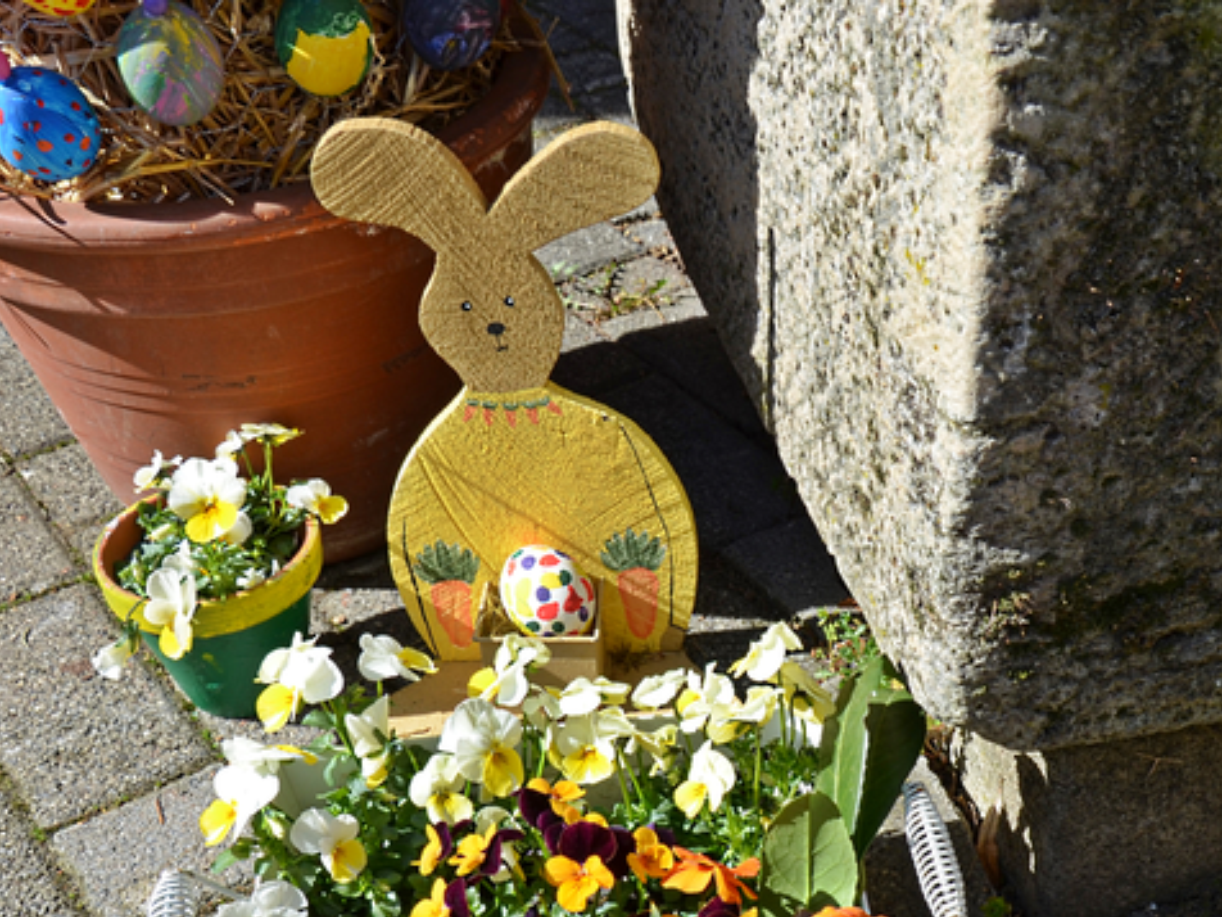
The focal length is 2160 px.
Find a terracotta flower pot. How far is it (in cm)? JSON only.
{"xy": [219, 620], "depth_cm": 118.5}
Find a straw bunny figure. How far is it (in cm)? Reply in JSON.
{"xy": [512, 396], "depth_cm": 116.7}
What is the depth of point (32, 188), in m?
1.17
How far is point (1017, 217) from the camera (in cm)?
85.6
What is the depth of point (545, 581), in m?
1.19
